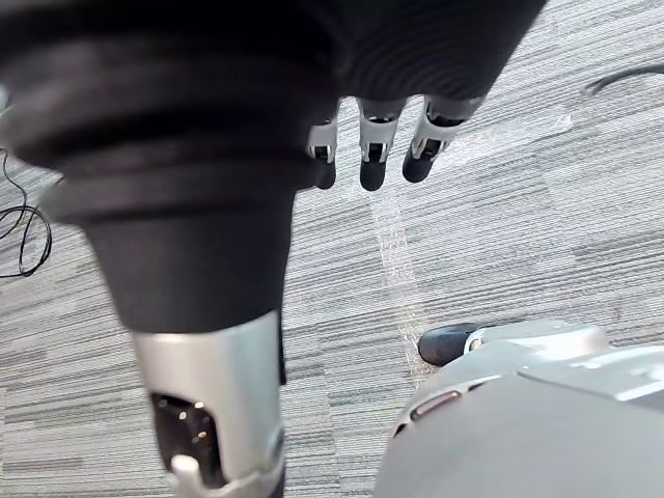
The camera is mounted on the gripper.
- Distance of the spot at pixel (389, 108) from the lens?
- Approx. 13.1 cm.
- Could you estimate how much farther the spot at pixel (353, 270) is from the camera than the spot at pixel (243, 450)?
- Approx. 52.3 cm.
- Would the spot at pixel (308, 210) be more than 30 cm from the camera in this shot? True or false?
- True.
